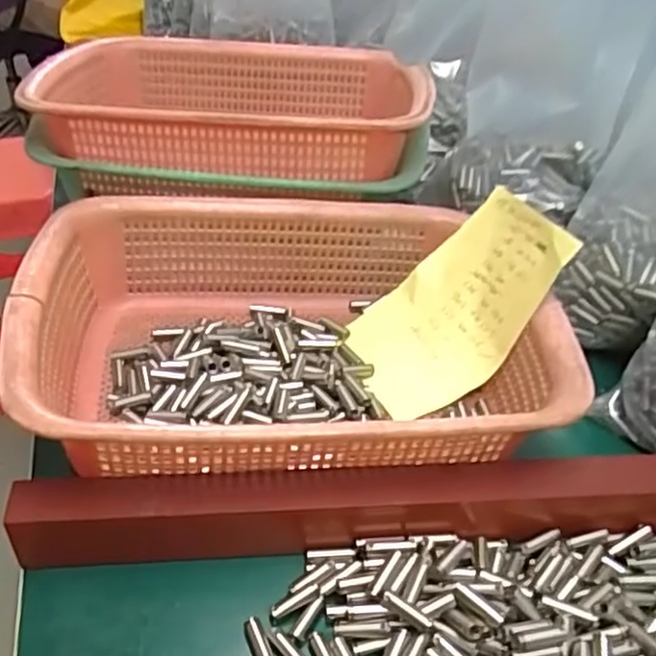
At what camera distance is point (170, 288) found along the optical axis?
1.582 feet

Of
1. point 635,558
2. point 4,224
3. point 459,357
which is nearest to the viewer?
point 635,558

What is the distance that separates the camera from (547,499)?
1.115 ft

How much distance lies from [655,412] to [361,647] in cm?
22.5

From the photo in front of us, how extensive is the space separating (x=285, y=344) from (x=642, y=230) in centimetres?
24.3

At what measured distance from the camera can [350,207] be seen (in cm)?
48.9

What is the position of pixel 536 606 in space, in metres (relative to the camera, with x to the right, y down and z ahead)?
(0.095, 0.128, 0.306)

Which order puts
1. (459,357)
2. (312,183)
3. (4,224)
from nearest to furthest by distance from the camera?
(459,357)
(312,183)
(4,224)

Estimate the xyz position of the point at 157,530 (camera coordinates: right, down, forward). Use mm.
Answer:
(-81, 96, 312)

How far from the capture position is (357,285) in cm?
50.9

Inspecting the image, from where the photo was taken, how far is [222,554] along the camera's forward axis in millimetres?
332

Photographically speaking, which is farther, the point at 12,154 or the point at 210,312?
the point at 12,154

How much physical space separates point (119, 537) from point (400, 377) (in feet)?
0.695

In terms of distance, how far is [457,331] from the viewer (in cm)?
45.3

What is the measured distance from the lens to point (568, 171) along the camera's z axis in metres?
0.523

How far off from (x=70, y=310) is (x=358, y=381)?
18.1 centimetres

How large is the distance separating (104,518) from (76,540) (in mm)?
20

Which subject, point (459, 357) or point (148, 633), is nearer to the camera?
point (148, 633)

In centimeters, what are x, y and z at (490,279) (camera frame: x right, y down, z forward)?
(10.4, -3.0, 45.4)

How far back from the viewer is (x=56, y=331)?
377mm

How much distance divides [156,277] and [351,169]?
0.156 meters

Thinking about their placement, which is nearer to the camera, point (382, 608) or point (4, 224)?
point (382, 608)

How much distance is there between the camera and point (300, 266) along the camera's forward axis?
0.495 meters
